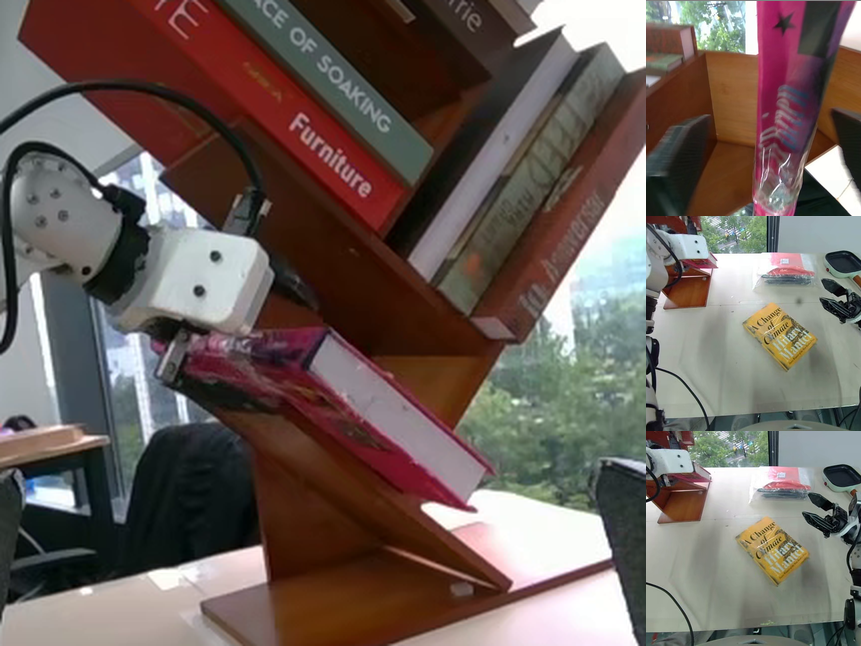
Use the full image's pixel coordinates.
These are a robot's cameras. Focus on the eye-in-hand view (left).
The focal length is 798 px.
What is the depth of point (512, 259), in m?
0.529
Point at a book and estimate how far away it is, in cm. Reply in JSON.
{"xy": [327, 395], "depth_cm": 39.3}
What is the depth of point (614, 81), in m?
0.565
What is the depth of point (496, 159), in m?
0.531
